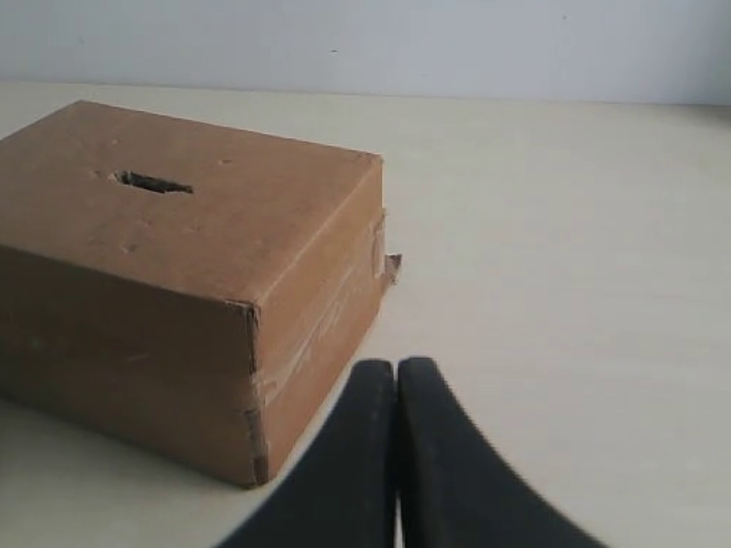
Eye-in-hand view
Prompt: left or right of the jaws: the box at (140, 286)
Response: My answer: left.

